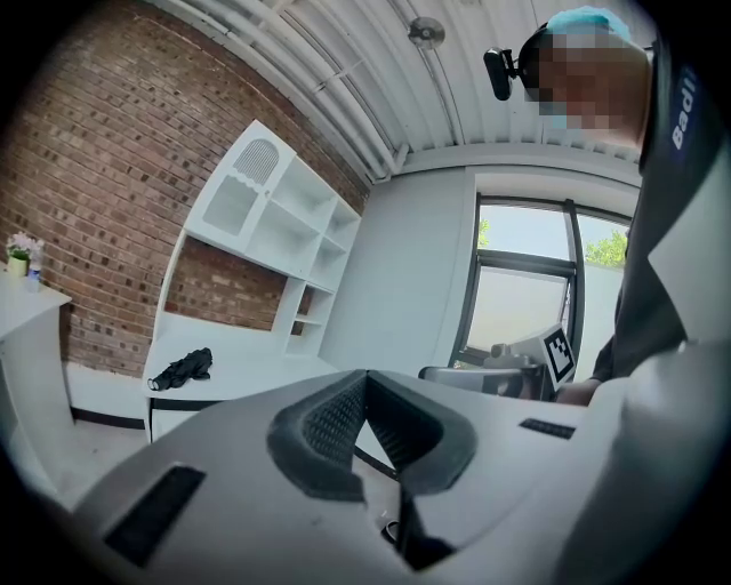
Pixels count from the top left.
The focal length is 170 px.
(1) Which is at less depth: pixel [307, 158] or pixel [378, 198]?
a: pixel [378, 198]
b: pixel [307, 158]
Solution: b
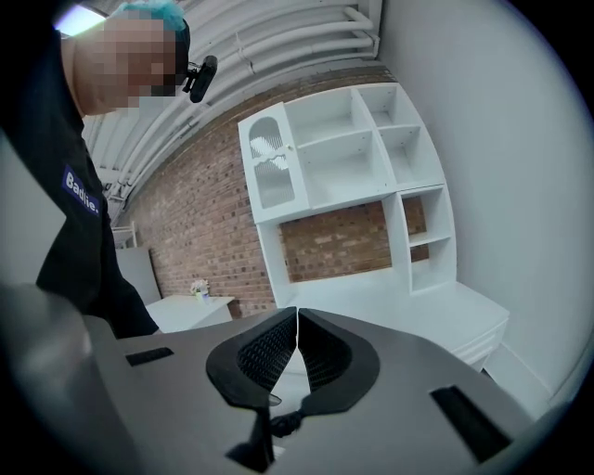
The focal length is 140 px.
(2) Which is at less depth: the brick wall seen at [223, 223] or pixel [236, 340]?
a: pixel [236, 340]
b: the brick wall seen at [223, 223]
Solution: a
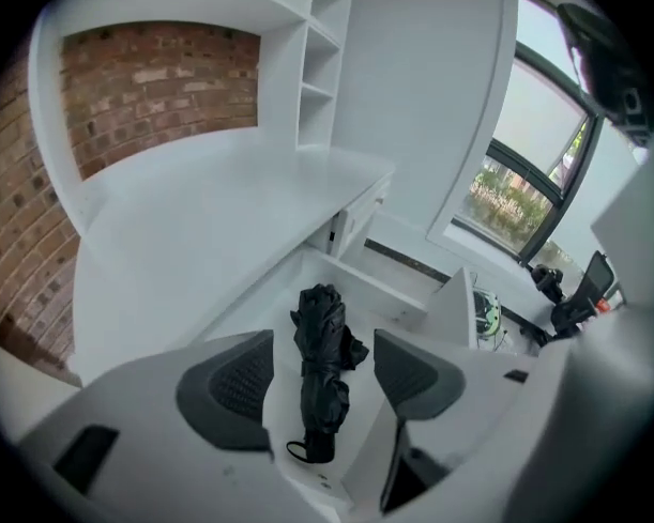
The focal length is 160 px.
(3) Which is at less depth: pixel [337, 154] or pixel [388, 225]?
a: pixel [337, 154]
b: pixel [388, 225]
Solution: a
